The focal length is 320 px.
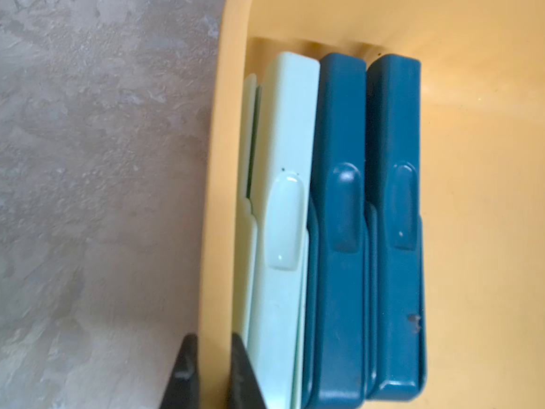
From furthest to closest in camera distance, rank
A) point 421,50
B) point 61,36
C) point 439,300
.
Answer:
point 439,300 → point 421,50 → point 61,36

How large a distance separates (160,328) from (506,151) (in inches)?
8.86

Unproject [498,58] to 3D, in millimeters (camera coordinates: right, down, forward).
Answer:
(116, -73, 182)

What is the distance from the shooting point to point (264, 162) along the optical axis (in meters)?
0.13

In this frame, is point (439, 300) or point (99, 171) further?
point (439, 300)

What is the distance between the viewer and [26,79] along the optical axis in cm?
12.1

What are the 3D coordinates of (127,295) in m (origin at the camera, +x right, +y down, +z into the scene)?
(-0.064, 0.037, 0.134)

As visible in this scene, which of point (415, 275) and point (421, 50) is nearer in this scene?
point (415, 275)

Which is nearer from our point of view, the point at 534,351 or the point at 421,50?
the point at 421,50

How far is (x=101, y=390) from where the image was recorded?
12.9 cm

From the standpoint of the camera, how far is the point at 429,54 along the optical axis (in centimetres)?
17.3

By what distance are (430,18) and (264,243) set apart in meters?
0.12

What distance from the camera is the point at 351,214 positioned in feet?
0.47

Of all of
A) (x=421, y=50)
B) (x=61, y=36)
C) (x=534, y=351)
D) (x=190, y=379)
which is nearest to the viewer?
(x=190, y=379)

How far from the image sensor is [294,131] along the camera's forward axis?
0.428 ft

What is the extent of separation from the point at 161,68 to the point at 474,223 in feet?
0.64

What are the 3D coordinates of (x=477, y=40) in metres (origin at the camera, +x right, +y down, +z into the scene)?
(0.098, -0.076, 0.167)

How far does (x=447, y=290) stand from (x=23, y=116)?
0.23 meters

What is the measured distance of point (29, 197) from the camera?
12.0cm

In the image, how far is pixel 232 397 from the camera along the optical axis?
0.08 metres

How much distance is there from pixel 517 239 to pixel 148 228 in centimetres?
21.6

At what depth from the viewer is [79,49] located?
5.14 inches
